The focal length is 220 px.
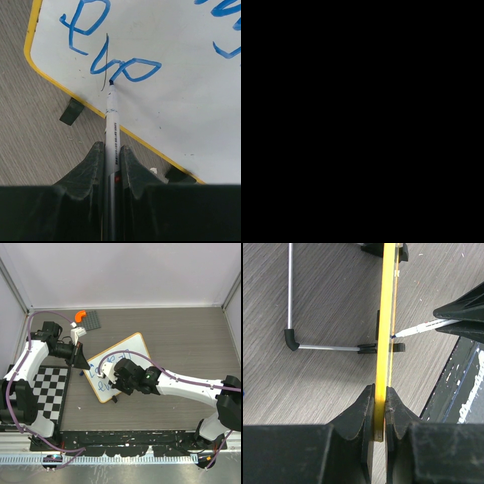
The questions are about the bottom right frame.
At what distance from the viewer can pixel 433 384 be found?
0.41m

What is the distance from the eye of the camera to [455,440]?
0.105 ft

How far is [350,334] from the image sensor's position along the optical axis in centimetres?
30.7

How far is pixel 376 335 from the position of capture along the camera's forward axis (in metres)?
0.33

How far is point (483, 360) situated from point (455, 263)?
0.23 m

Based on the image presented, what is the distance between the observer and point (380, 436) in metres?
0.12

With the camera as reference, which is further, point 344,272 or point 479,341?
point 344,272

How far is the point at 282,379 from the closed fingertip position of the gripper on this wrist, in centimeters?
15.8

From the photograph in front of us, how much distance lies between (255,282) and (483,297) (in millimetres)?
244

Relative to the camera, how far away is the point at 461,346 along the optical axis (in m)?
0.44

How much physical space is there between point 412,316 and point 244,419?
0.28 metres

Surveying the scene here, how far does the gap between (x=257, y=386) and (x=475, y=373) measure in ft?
1.43

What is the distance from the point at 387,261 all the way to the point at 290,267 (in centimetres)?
18.5

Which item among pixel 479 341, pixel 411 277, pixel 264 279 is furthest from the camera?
pixel 411 277

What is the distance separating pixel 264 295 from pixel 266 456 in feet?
0.83

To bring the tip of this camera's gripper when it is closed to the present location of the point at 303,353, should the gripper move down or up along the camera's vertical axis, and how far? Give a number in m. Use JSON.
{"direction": "up", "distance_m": 0.031}

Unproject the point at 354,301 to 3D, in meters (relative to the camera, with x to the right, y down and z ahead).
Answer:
(-0.011, -0.087, 0.307)

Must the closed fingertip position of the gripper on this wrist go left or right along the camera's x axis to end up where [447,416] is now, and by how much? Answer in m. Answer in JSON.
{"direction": "right", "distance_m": 0.162}

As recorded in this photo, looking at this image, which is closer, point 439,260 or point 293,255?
point 293,255

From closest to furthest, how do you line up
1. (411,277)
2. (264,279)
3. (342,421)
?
(342,421) → (264,279) → (411,277)

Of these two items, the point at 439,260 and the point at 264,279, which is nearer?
the point at 264,279

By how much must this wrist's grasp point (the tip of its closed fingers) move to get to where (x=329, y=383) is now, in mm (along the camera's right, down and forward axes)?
(-55, 9, 147)

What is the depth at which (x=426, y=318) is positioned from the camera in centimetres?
38.4

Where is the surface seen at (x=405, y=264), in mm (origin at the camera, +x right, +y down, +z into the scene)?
(69, -162, 350)

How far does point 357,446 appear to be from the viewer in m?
0.07

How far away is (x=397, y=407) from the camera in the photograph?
101 mm

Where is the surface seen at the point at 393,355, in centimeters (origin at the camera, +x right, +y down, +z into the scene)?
(4.9, -1.3, 34.8)
